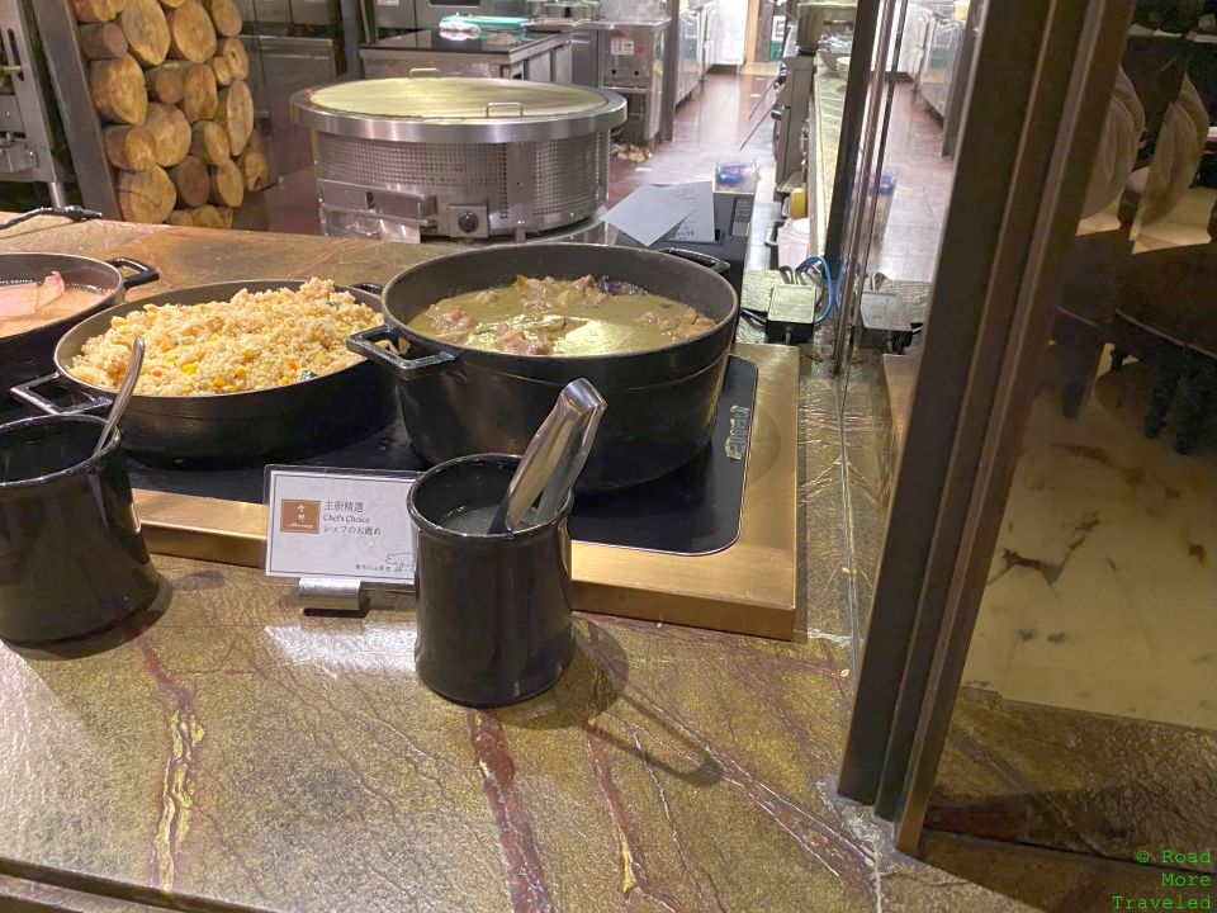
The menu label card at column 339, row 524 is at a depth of 35 in.
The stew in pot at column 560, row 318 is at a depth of 44 in.
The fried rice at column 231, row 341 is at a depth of 43 in.
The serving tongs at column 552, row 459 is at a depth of 30 in.
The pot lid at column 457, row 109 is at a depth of 78 in.
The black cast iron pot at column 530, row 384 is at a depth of 36 in.
